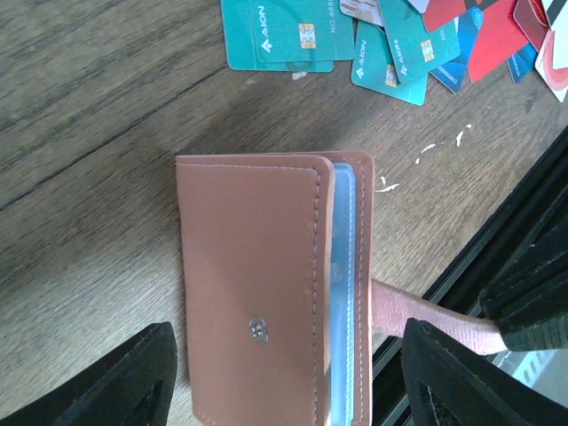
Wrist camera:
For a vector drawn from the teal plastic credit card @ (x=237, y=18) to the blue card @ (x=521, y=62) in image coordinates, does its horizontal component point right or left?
Right.

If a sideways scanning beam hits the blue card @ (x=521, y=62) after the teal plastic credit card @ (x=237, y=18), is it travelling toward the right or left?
Right.

